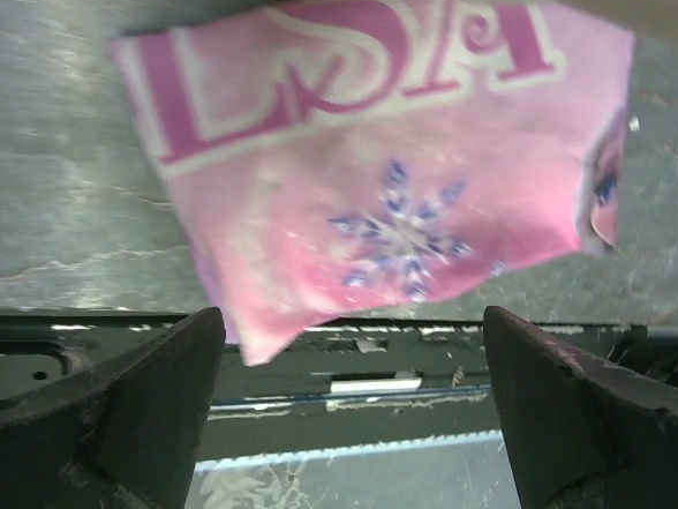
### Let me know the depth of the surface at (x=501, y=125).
roughly 19 centimetres

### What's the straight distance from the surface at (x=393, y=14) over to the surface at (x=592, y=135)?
roughly 11 centimetres

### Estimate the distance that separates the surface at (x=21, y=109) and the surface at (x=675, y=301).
roughly 46 centimetres

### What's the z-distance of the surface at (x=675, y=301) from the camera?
roughly 37 centimetres

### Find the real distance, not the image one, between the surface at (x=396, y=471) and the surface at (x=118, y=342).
roughly 26 centimetres

